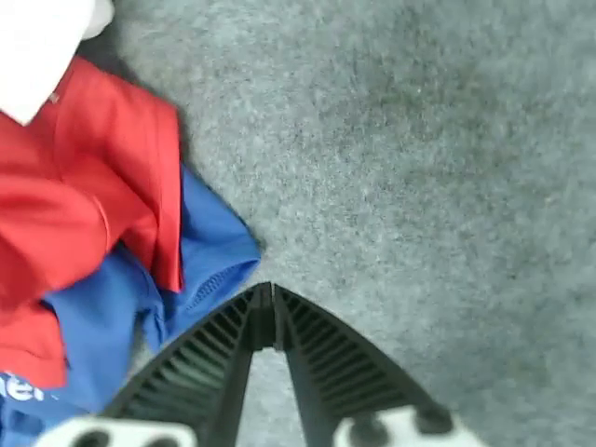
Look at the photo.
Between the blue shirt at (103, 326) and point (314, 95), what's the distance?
About 162 millimetres
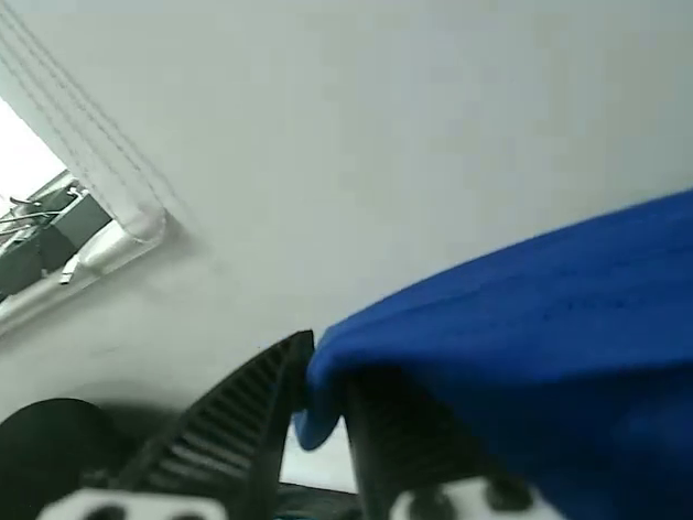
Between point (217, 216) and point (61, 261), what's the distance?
About 236 millimetres
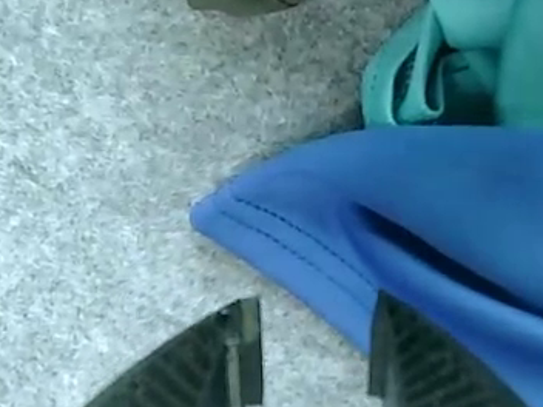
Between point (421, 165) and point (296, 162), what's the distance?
About 29 millimetres
